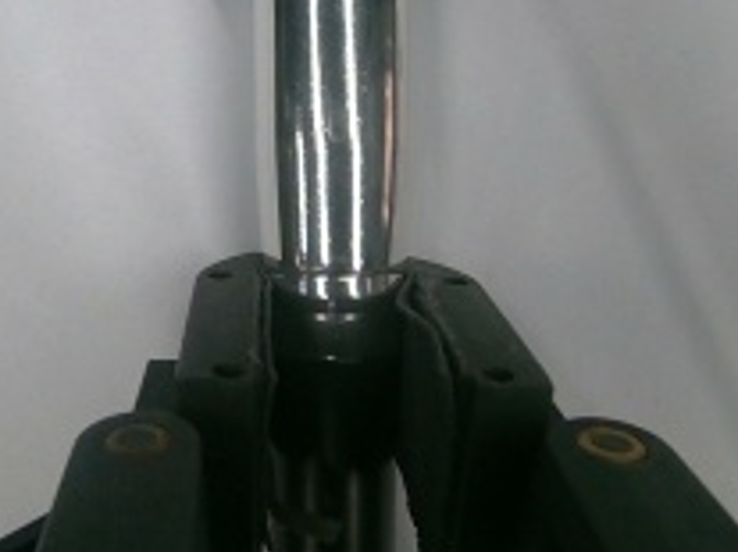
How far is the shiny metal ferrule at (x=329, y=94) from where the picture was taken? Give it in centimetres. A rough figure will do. 9 centimetres.
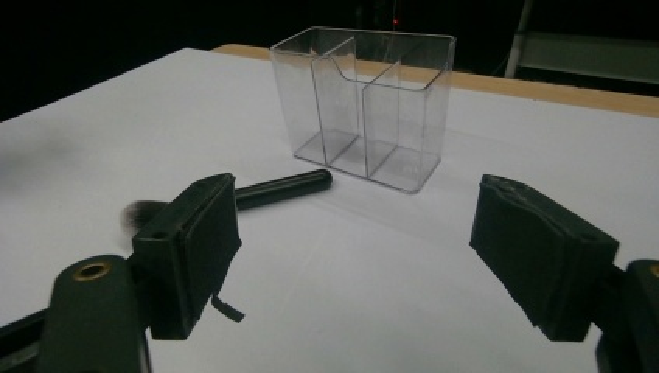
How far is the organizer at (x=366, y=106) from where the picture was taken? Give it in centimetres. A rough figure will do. 23 centimetres.
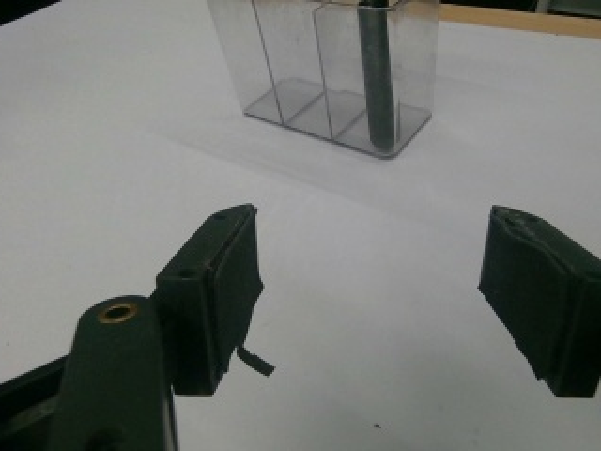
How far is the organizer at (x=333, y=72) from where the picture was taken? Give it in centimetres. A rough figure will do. 22 centimetres.
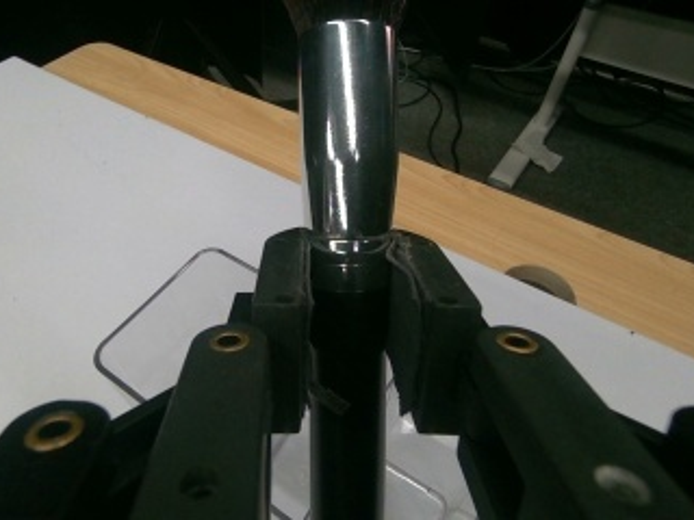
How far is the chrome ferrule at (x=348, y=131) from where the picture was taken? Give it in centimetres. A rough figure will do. 10 centimetres.
